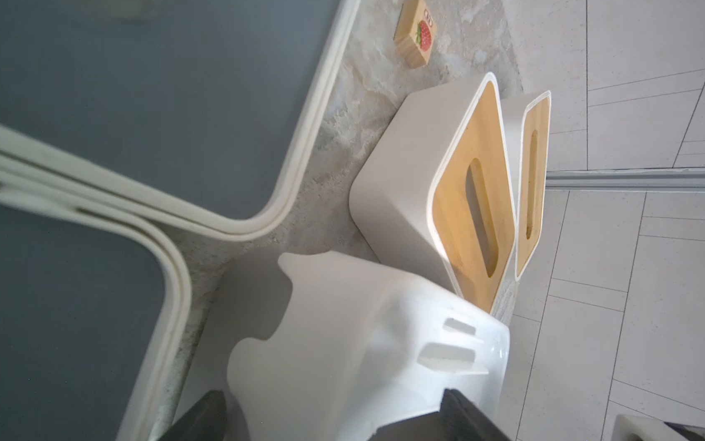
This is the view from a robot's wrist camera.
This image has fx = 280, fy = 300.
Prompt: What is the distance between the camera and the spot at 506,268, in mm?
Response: roughly 288 mm

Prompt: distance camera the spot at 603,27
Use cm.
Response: roughly 39.5 cm

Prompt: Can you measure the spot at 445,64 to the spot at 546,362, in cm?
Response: roughly 62.1 cm

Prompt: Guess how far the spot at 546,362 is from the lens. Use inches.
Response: roughly 23.6 in

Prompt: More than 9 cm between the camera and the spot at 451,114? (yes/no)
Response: yes

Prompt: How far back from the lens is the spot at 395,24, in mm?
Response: roughly 210 mm

